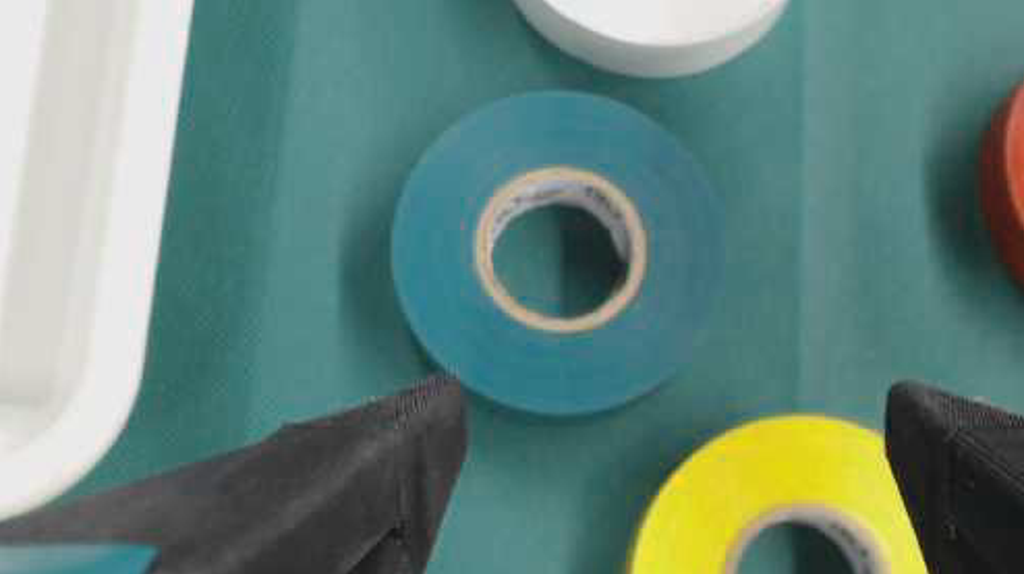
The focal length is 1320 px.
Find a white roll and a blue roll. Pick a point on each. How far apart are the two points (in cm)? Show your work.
White roll: at (624, 9), depth ≈ 29.5 cm
Blue roll: at (531, 150), depth ≈ 28.8 cm
Difference in the image plane ≈ 3.8 cm
Depth difference = 29.5 − 28.8 = 0.7 cm
Distance = √(difference in the image plane² + depth difference²) = √(3.8² + 0.7²) = 3.9 cm
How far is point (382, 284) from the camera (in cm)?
29.5
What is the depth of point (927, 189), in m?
0.316
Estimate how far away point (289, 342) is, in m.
0.290
